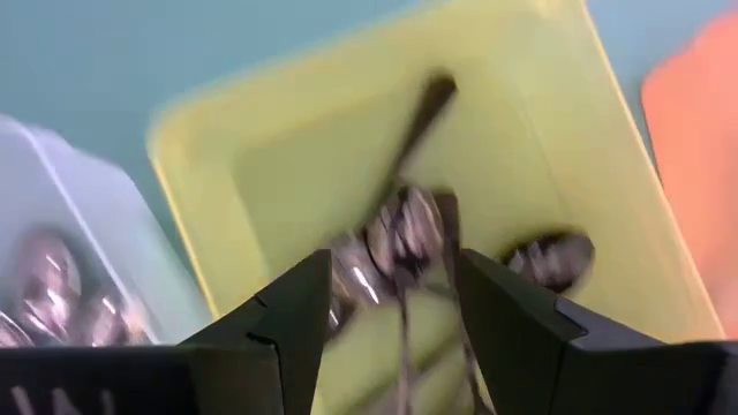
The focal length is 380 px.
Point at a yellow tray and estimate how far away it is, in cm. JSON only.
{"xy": [272, 148], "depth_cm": 20.9}
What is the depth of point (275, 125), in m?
0.207
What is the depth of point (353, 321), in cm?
20.2
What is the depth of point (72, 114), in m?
0.210
